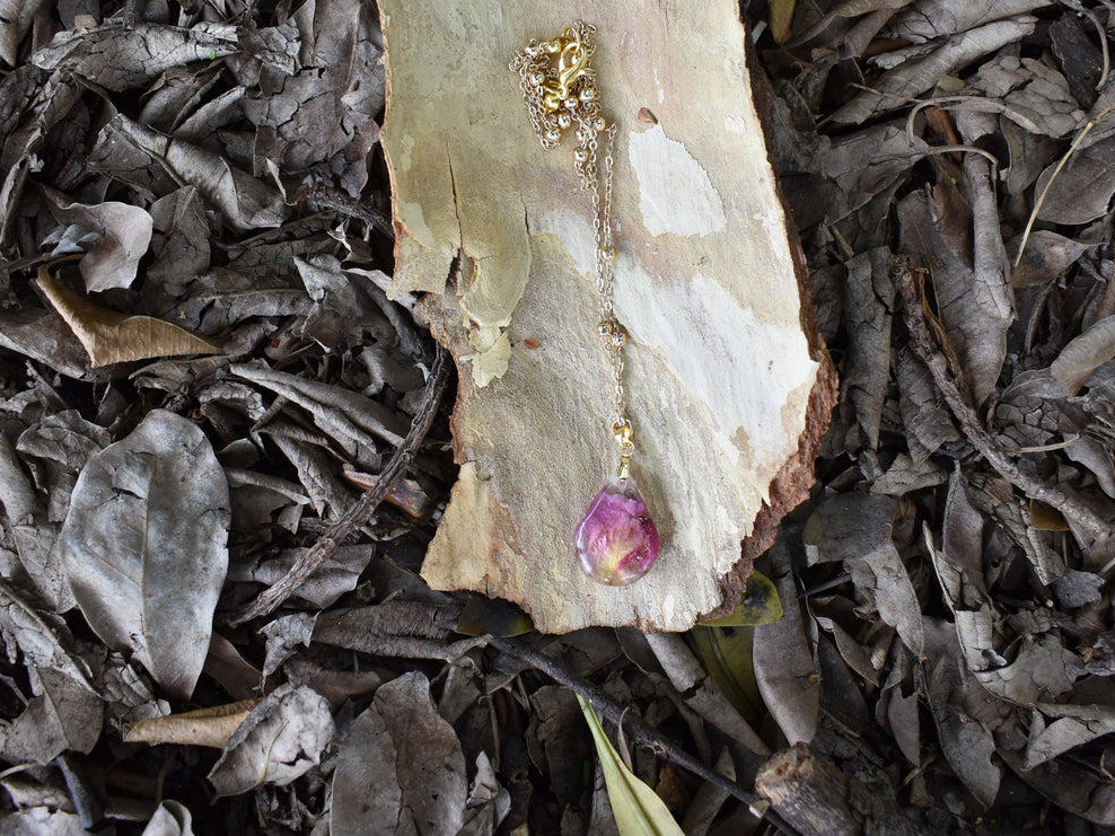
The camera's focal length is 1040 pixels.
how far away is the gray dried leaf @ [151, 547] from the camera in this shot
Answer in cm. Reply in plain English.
24.1 cm.
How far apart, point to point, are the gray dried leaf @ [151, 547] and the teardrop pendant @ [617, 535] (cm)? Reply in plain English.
Around 10.8 cm, point to point.
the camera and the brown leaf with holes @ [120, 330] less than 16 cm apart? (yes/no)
No.
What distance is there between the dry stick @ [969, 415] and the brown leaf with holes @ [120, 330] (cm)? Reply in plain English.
It comes to 19.8 cm.
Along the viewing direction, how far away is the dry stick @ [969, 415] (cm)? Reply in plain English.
The dry stick @ [969, 415] sits about 24.1 cm away.
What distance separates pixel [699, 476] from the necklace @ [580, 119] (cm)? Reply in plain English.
My estimate is 8.8 cm.
